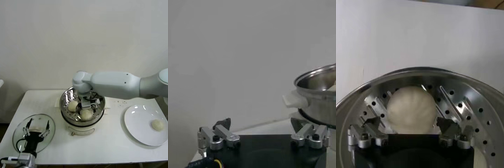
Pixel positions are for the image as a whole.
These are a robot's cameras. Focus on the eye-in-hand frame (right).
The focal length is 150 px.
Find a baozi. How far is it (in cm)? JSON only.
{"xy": [411, 109], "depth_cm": 20.4}
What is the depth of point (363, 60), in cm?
38.9
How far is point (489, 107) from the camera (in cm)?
23.3
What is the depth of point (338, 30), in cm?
38.3
